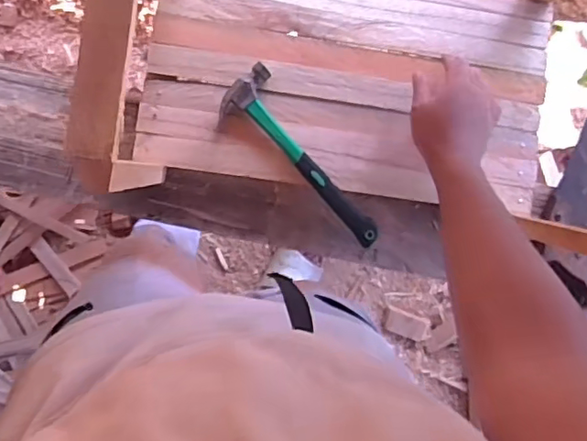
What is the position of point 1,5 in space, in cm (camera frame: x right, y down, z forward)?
(-54.9, -40.5, 101.0)

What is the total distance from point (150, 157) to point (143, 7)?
0.184 m

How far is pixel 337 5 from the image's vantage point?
69.2 cm

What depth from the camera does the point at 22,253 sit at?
1.336 metres

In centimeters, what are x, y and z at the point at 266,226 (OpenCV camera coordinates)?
(-3.5, 0.4, 74.8)

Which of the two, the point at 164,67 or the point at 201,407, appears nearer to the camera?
the point at 201,407

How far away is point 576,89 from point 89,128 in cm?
109.9

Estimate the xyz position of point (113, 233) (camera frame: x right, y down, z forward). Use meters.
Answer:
(-0.426, 0.024, 1.343)

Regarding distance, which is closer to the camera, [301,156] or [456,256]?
[456,256]

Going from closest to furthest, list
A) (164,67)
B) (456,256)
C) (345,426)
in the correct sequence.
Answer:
(345,426) < (456,256) < (164,67)

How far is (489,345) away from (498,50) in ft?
1.462

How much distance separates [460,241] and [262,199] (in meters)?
0.291

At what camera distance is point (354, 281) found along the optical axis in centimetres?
142.5

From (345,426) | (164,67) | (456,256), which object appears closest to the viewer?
(345,426)

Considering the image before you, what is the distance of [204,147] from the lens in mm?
701

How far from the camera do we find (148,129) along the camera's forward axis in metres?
0.689

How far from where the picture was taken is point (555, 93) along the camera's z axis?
123.0 centimetres

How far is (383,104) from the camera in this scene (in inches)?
27.89

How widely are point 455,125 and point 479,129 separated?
5.3cm

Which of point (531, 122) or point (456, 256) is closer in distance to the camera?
point (456, 256)

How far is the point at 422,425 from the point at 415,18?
529 millimetres

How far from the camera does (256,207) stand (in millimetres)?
740

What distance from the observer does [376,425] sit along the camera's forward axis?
1.138 ft
